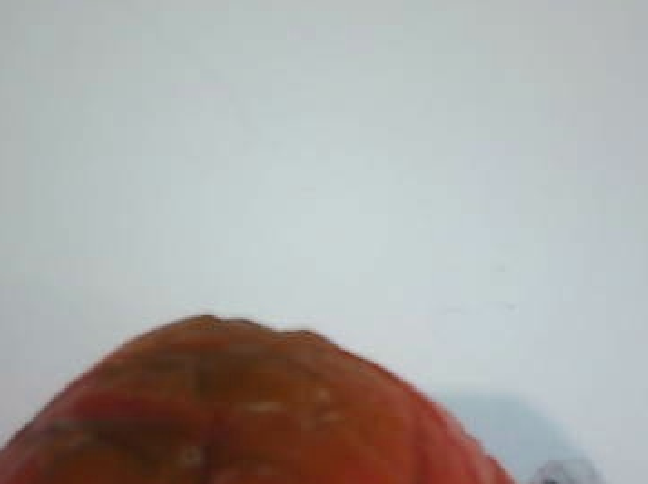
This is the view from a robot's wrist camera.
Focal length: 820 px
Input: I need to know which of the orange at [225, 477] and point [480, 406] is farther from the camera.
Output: point [480, 406]
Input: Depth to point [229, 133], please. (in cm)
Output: 17.9 cm
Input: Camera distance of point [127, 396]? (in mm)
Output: 81 mm
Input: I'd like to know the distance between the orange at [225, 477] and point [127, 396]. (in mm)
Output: 15 mm
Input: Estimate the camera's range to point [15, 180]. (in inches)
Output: 6.8 in
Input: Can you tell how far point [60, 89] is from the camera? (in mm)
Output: 185 mm
